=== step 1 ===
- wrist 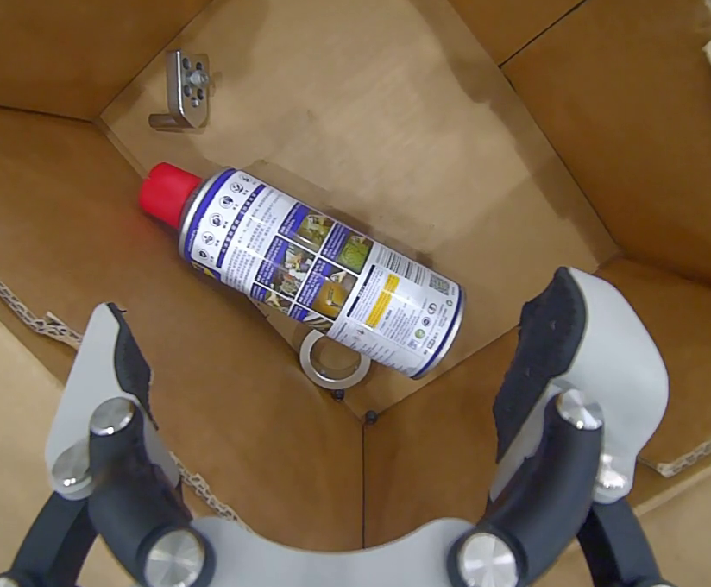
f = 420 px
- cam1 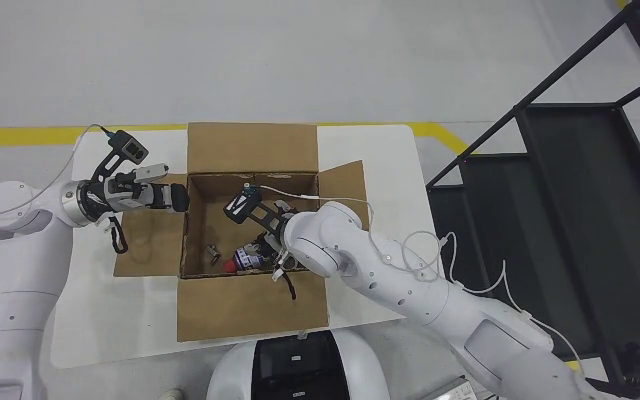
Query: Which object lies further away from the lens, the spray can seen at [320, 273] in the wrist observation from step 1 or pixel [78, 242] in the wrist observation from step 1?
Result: The spray can seen at [320, 273] in the wrist observation from step 1.
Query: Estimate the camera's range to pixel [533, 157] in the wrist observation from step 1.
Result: About 25.7 cm.
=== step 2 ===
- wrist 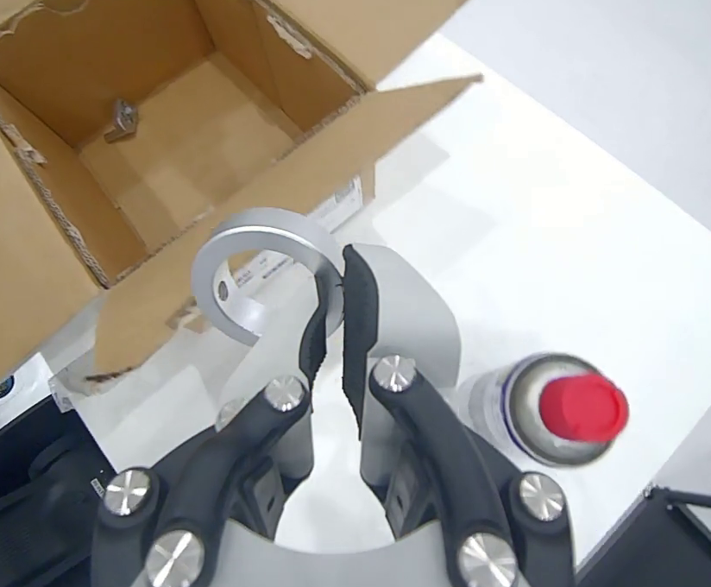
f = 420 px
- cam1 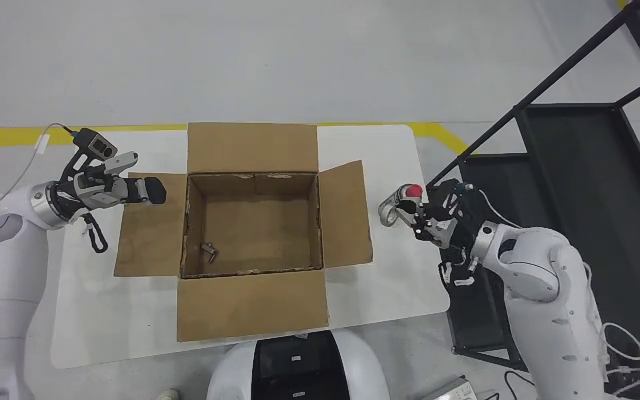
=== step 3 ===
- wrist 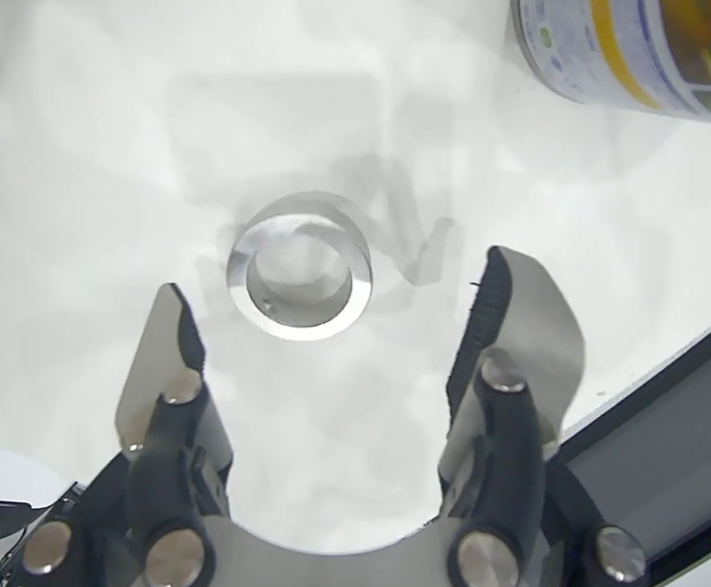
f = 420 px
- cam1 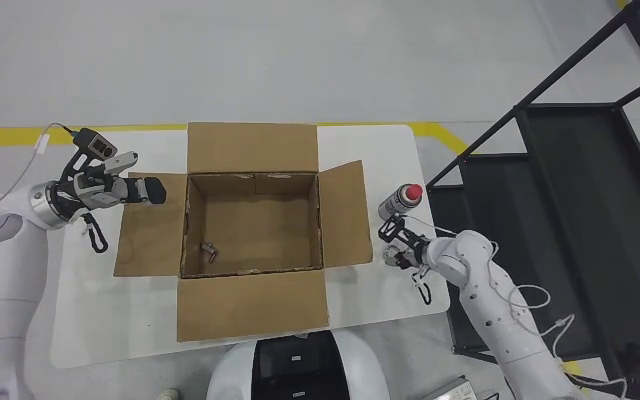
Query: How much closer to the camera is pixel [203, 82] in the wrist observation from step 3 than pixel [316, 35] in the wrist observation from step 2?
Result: 18.2 cm.
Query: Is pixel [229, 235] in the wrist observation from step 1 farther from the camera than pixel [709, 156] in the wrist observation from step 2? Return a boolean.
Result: False
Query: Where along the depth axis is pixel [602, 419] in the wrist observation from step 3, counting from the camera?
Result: About 49.4 cm.
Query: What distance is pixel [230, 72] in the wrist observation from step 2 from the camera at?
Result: About 49.2 cm.
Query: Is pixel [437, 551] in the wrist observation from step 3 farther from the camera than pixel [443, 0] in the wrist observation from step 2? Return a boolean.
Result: False
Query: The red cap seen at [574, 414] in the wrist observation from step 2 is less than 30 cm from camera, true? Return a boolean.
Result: True
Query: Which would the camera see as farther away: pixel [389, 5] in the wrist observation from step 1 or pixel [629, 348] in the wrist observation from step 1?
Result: Pixel [389, 5] in the wrist observation from step 1.
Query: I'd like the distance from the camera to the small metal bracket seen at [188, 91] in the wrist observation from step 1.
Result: About 23.5 cm.
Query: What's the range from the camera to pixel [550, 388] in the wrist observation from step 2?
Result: About 21.7 cm.
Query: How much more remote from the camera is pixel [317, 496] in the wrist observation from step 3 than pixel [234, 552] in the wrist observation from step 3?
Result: About 15.8 cm.
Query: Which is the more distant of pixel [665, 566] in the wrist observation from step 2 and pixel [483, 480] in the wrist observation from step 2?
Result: Pixel [665, 566] in the wrist observation from step 2.
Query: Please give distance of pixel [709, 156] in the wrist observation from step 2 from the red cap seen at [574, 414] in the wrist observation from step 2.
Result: About 139.0 cm.
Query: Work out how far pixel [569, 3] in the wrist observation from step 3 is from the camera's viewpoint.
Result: About 8.6 cm.
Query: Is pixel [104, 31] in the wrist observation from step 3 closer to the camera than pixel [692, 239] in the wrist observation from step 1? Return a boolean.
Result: True
